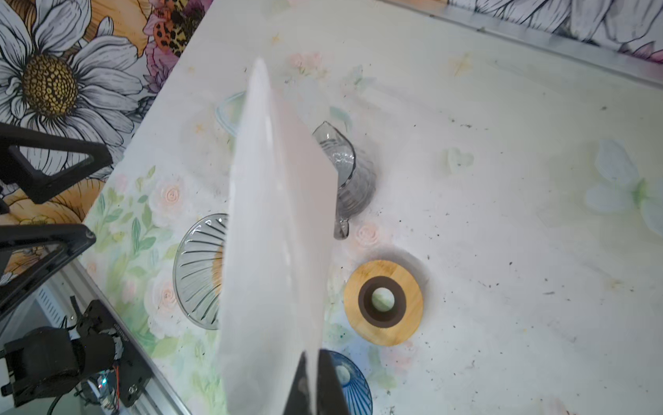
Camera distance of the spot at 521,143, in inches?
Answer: 14.4 in, roughly.
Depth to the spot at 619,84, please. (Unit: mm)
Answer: That's 351 mm.
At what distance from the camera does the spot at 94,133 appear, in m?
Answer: Approximately 0.547 m.
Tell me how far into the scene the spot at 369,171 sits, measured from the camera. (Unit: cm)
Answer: 40.8 cm, roughly.
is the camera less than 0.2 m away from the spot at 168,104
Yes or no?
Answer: No
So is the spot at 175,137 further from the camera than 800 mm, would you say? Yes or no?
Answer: No
